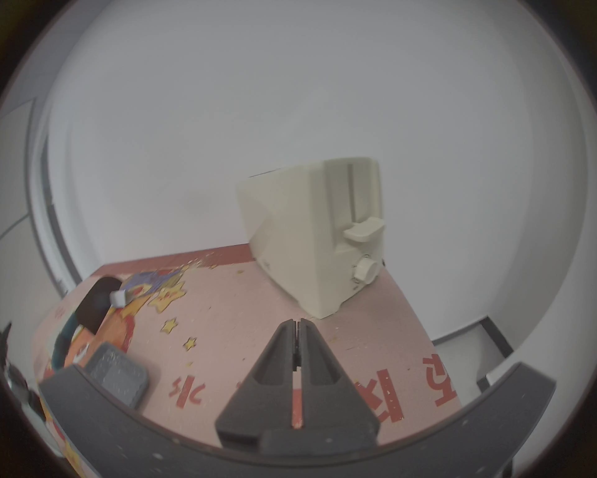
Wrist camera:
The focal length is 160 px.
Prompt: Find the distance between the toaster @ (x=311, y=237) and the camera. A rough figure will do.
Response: Approx. 138 millimeters

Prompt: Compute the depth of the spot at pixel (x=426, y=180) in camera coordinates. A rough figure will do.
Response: Approx. 316 millimeters

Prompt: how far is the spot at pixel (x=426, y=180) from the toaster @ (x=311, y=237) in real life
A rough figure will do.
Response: Approx. 375 millimeters

